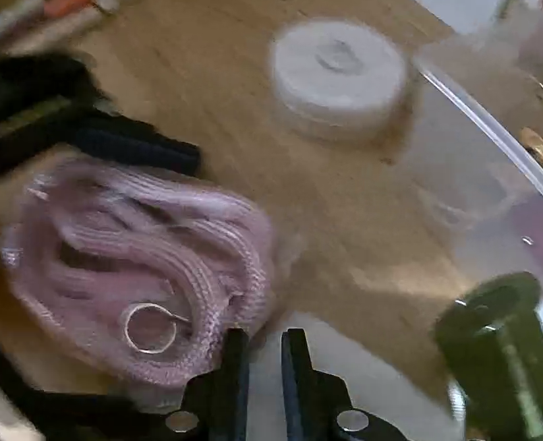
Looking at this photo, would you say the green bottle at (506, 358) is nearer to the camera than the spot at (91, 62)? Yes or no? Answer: yes
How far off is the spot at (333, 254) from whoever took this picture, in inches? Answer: 6.5 in
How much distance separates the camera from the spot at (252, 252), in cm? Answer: 14.3 cm
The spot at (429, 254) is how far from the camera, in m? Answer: 0.164 m
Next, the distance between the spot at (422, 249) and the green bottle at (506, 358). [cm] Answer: 7.0 cm
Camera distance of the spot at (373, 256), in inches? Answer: 6.5 in
